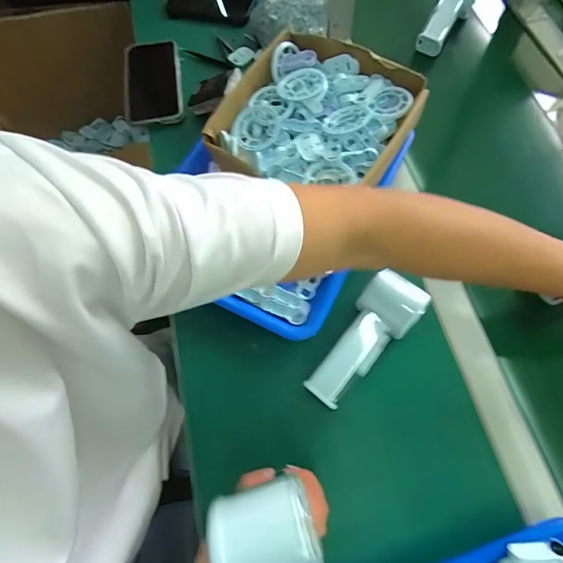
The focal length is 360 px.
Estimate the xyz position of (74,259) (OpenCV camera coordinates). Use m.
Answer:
(-0.085, -0.009, 0.159)

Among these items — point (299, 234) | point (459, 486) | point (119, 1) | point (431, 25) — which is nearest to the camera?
point (299, 234)

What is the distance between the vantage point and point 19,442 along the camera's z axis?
187 millimetres

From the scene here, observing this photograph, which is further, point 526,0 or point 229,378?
point 526,0

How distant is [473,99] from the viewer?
2.571 feet

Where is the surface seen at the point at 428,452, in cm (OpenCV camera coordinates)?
(15.0, 17.2, 34.9)

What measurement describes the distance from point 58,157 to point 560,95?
2.570 feet

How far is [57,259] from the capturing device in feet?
0.508

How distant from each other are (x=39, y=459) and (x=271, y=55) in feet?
1.463

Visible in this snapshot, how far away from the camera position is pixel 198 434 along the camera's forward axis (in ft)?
1.224

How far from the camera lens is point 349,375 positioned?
35.3 centimetres

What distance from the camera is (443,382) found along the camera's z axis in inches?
14.09

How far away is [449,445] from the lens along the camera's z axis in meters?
0.345

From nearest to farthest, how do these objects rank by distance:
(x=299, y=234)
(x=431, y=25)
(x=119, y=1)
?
(x=299, y=234) → (x=431, y=25) → (x=119, y=1)

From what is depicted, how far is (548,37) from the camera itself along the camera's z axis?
563 millimetres

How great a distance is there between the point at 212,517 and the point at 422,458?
222 mm

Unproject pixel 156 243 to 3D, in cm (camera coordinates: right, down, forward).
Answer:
(-6.0, -1.9, 18.4)

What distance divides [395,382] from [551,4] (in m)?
0.681

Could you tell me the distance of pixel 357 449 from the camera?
1.200ft

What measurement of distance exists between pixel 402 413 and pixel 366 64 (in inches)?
16.42

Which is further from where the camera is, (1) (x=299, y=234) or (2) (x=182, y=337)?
(2) (x=182, y=337)

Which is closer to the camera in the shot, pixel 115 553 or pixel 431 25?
pixel 115 553

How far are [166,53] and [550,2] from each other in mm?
634
